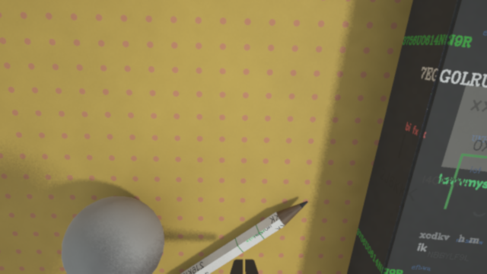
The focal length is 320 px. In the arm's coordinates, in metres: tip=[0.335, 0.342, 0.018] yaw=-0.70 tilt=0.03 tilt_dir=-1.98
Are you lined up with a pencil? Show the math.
Pencil: at (246, 240)
Where the gripper would land: (243, 247)
Offset right in the image: about 0.002 m
Offset up in the image: about 0.004 m
Image right, in the arm's axes = (cos(yaw), sin(yaw)) = (cos(-0.70), sin(-0.70)) = (0.765, -0.644)
Image up, in the arm's axes = (-sin(yaw), cos(yaw)) = (0.644, 0.765)
Move = offset right * image right + offset up * image up = 0.002 * (0.765, -0.644) + 0.004 * (0.644, 0.765) = (0.004, 0.002) m
New position = tip + move = (0.335, 0.342) + (0.004, 0.002) = (0.339, 0.344) m
Distance to move = sqrt(0.004^2 + 0.002^2) = 0.004 m
Lined up (within 0.02 m)? 0.004 < 0.02, so yes
